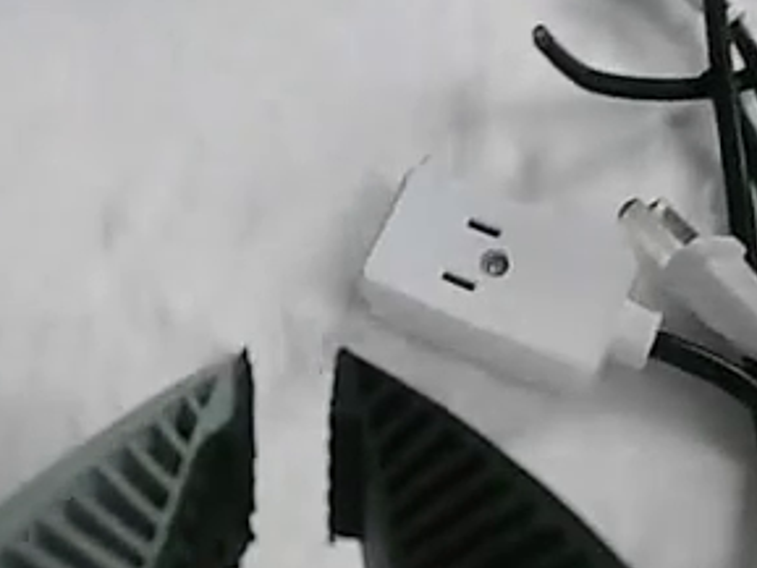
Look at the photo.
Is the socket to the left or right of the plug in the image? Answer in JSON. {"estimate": "left"}
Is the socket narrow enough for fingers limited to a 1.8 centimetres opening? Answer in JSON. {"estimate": false}
